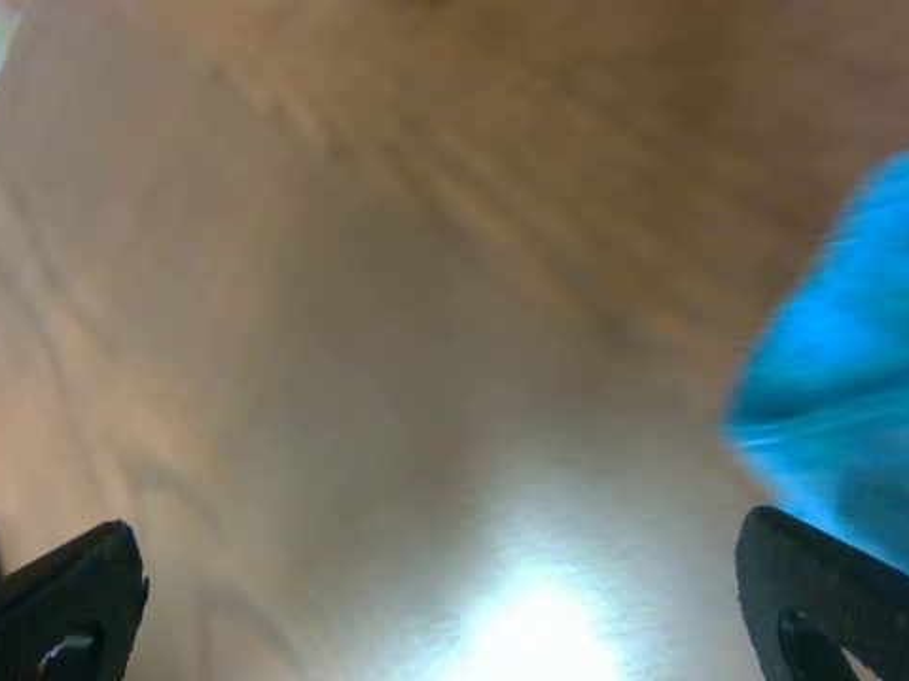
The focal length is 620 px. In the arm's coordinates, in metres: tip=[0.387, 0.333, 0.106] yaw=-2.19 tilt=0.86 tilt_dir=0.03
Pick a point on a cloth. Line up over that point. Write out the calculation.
Cloth: pixel (881, 422)
Spot straight below the gripper: (639, 521)
Error right in the picture ≈ 0.062 m
Error up in the picture ≈ 0.027 m
Picture right, in the arm's axes = (cos(yaw), sin(yaw)) = (cos(-2.19), sin(-2.19)) = (-0.580, -0.814)
Picture up, in the arm's axes = (-sin(yaw), cos(yaw)) = (0.814, -0.580)
Move = error right × picture right + error up × picture up = 0.062 × (-0.580, -0.814) + 0.027 × (0.814, -0.580) = (-0.014, -0.066) m
Target = tip + move = (0.387, 0.333) + (-0.014, -0.066) = (0.373, 0.267) m
Distance to move = √((-0.014)² + (-0.066)²) = 0.067 m
Lined up before moving (within 0.02 m)? 0.067 ≥ 0.02, so no
